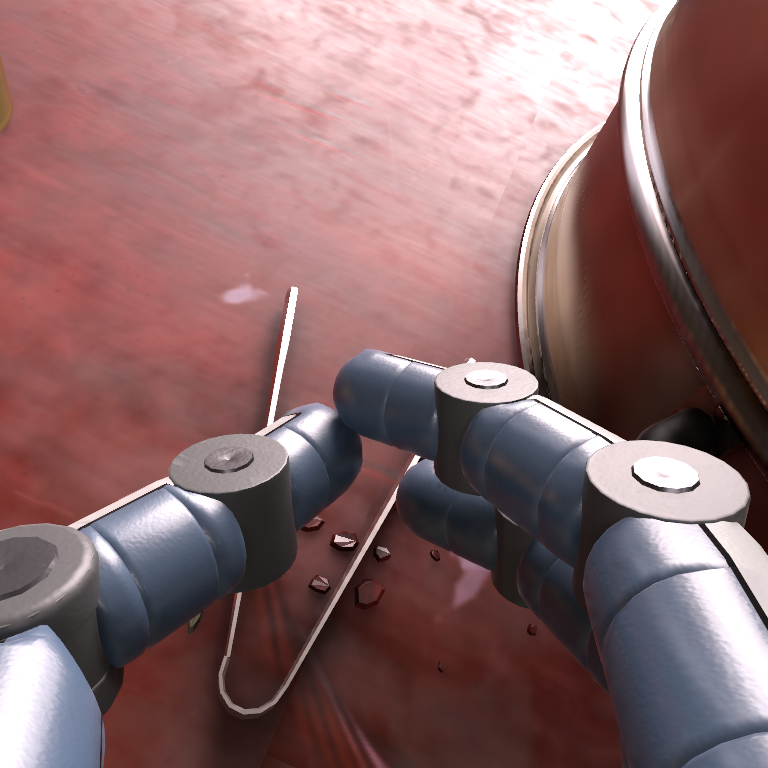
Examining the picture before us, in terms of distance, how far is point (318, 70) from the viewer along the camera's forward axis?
46.9 centimetres

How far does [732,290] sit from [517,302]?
0.511 ft

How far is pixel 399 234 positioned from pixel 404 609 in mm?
220

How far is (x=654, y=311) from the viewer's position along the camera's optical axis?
27.6cm

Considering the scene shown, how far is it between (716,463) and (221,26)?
495 mm

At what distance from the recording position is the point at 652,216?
27.2 cm

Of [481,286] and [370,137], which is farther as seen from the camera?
[370,137]

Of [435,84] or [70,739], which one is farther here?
[435,84]

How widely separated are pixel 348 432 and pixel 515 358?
0.866 feet

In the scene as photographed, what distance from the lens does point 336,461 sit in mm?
115

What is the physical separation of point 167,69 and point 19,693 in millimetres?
449

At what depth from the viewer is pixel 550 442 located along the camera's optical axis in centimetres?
8.6

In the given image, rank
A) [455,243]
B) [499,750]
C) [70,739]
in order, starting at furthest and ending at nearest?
1. [455,243]
2. [499,750]
3. [70,739]

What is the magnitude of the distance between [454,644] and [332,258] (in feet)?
0.701

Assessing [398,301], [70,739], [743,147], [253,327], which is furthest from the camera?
[398,301]

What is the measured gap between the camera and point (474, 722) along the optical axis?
0.265 metres

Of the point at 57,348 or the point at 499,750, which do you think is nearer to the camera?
the point at 499,750

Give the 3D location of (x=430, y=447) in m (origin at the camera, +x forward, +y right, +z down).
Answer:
(0.106, 0.007, 0.010)

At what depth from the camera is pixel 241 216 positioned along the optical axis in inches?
14.94

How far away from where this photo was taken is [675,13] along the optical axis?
32.9 cm

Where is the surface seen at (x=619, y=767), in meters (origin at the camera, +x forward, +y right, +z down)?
(0.269, 0.095, 0.154)

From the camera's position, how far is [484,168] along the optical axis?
0.454 metres

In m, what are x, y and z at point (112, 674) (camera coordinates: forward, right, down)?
(0.085, -0.035, 0.037)
